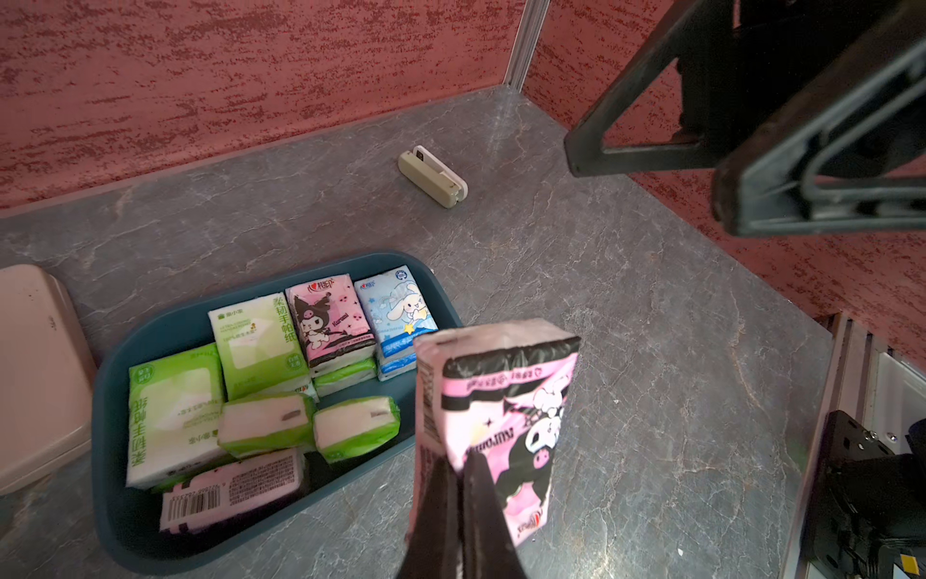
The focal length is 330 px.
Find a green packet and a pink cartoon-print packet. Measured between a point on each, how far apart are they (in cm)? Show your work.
Green packet: pixel (355, 425), depth ≈ 21.6 cm
Pink cartoon-print packet: pixel (497, 370), depth ≈ 8.7 cm
Gap across the image ≈ 10.2 cm
Depth gap = 21.6 - 8.7 = 12.9 cm
Straight-line distance = sqrt(gap across the image^2 + depth gap^2) = sqrt(10.2^2 + 12.9^2) = 16.4 cm
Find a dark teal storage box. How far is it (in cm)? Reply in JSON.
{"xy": [142, 549], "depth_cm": 17.7}
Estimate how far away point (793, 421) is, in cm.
39.3
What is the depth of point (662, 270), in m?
0.491
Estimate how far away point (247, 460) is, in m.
0.213
